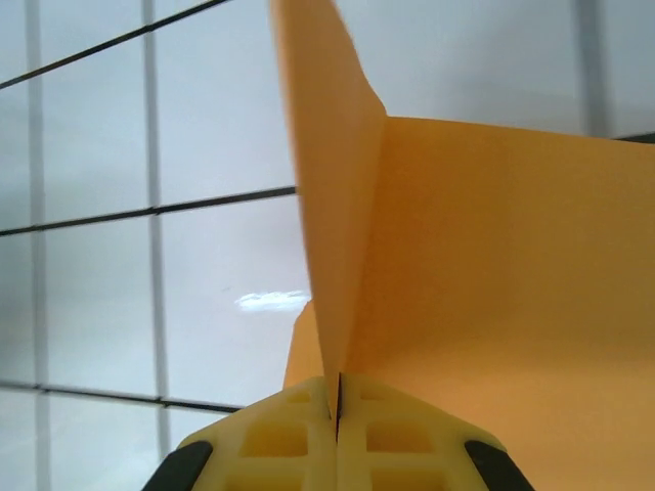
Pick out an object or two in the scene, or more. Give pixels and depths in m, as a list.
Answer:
- paper plane [501,276]: 0.139 m

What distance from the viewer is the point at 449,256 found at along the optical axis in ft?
0.48

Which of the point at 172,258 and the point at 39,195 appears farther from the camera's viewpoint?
the point at 39,195

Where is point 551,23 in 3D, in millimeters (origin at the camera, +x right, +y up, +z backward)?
(79, 80, -141)

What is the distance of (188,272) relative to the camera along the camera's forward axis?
20.3cm

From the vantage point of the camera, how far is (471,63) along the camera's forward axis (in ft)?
0.50

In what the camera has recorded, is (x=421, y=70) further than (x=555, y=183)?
Yes

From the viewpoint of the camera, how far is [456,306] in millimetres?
144

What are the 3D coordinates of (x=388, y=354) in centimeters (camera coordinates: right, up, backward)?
(2.3, -3.9, -15.2)

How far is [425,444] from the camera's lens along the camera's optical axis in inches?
2.60

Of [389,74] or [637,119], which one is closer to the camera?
[637,119]

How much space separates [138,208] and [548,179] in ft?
0.64

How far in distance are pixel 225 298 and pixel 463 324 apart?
109mm

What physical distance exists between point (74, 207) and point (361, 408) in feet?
0.76

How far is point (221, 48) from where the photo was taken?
0.647 feet

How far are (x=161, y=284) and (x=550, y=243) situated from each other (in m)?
0.18

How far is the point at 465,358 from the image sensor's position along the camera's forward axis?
14.2 cm

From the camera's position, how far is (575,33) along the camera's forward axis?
13.8 cm
